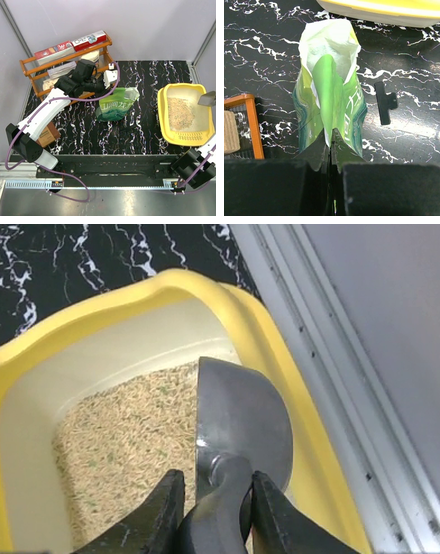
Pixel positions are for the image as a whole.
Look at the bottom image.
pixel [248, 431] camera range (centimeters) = 16.8
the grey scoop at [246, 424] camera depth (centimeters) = 16.9
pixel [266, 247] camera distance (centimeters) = 48.5
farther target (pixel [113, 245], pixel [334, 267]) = pixel [113, 245]
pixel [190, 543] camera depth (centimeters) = 9.9
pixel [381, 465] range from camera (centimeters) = 40.1
